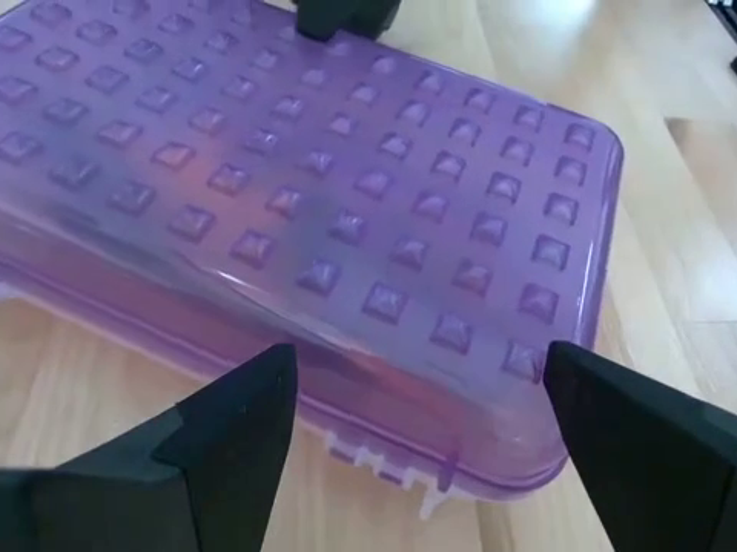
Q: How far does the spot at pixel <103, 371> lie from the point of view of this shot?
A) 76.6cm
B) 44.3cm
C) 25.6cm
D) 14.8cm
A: D
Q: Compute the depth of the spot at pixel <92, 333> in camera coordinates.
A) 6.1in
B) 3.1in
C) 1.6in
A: A
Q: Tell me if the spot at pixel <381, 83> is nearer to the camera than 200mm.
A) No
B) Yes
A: B
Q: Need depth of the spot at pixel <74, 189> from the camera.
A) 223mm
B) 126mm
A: B
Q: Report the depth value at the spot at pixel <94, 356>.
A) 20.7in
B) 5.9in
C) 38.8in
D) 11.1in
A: B
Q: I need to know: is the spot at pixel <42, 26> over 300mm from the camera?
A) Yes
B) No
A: B
